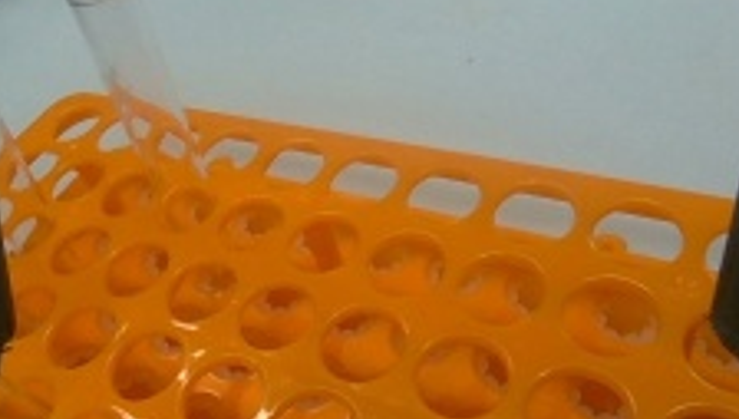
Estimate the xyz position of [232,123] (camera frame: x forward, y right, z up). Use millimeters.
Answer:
(218, -42, 26)

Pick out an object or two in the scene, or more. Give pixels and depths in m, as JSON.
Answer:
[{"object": "orange rack", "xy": [602, 212], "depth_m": 0.165}]

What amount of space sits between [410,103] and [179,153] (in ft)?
0.402

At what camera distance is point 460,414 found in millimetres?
142

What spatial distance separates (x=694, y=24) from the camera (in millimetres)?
281

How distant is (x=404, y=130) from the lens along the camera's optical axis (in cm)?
27.3

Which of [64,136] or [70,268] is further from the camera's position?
[64,136]

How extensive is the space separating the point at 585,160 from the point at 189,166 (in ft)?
0.427

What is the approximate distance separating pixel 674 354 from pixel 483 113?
14.8 centimetres

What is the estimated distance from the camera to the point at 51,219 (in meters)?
0.203

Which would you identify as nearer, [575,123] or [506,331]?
[506,331]

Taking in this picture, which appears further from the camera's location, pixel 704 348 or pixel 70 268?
pixel 70 268

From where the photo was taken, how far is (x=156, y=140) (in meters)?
0.178

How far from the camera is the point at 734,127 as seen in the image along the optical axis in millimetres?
240

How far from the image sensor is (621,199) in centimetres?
16.7

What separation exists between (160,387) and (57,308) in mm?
39

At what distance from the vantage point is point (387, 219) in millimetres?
177

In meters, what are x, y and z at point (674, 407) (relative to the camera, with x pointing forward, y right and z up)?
(0.131, 0.053, -0.035)
